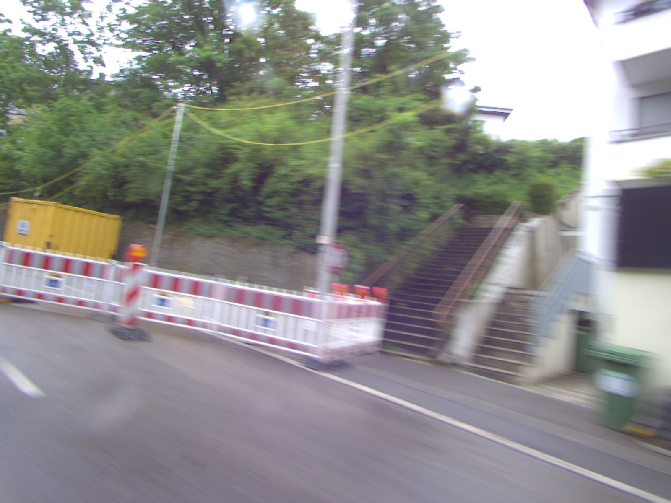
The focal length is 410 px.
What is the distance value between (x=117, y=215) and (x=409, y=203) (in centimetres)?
1108

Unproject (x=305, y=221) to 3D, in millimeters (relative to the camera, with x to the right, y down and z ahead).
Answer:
(-758, -738, 10829)

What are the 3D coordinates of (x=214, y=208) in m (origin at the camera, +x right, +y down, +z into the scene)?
(-4.01, -1.34, 13.93)

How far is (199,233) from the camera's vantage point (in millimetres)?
13424

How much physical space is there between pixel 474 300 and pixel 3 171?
21927 mm

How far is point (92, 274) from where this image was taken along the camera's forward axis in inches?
317

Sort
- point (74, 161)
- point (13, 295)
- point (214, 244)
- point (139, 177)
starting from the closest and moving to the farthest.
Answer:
point (13, 295)
point (214, 244)
point (139, 177)
point (74, 161)

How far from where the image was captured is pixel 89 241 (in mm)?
13952

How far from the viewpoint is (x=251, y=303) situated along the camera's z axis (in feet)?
23.9

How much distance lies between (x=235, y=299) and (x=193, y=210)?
23.4ft

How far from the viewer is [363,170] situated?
34.2 ft

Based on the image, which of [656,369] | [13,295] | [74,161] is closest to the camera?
[656,369]

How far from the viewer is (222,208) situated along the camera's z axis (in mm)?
13173

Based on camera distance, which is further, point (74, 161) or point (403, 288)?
point (74, 161)

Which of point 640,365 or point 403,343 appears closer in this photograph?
point 640,365

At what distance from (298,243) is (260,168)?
8.85 ft

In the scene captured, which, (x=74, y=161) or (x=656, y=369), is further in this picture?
(x=74, y=161)

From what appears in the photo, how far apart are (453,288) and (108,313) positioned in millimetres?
7945

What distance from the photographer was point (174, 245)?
13995 millimetres

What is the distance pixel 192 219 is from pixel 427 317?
869 centimetres

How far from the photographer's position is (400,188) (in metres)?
11.1

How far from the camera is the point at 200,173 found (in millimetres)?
13129

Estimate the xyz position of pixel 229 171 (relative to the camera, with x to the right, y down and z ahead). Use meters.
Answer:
(-3.13, -2.28, 12.45)
